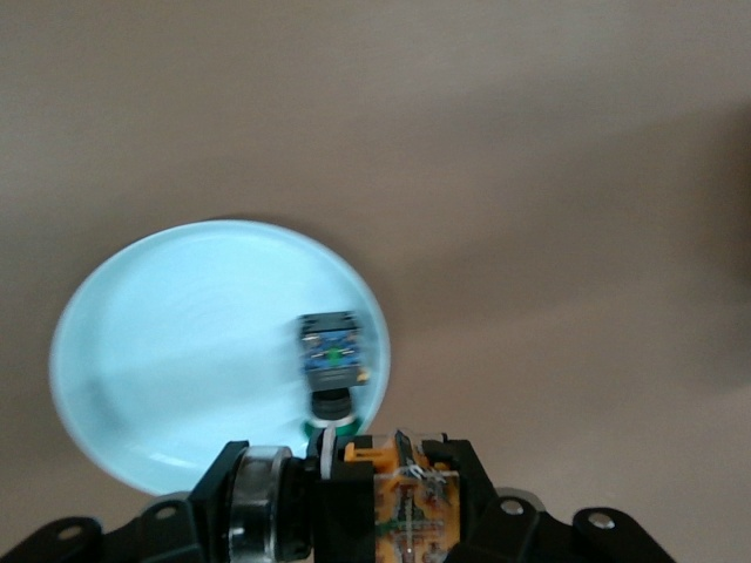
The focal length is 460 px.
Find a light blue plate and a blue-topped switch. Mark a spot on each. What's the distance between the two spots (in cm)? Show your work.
Light blue plate: pixel (177, 352), depth ≈ 26.9 cm
Blue-topped switch: pixel (332, 352), depth ≈ 26.7 cm
Gap across the image ≈ 9.2 cm
Depth gap = 26.9 − 26.7 = 0.2 cm
Distance = √(gap across the image² + depth gap²) = √(9.2² + 0.2²) = 9.2 cm
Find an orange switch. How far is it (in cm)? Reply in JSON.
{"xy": [406, 493], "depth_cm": 12.3}
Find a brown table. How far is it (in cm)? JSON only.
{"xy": [563, 175], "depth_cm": 29.8}
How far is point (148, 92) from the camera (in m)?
0.227
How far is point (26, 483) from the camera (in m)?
0.274
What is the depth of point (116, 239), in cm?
24.4
